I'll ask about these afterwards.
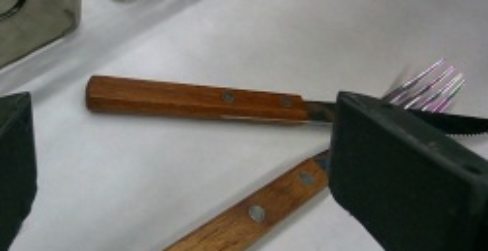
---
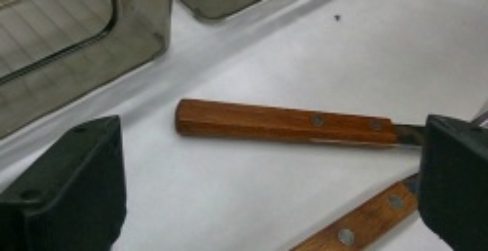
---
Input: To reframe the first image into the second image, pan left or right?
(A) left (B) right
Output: A
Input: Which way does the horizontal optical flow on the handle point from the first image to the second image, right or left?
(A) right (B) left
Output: A
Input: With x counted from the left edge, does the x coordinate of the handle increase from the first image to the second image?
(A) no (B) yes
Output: B
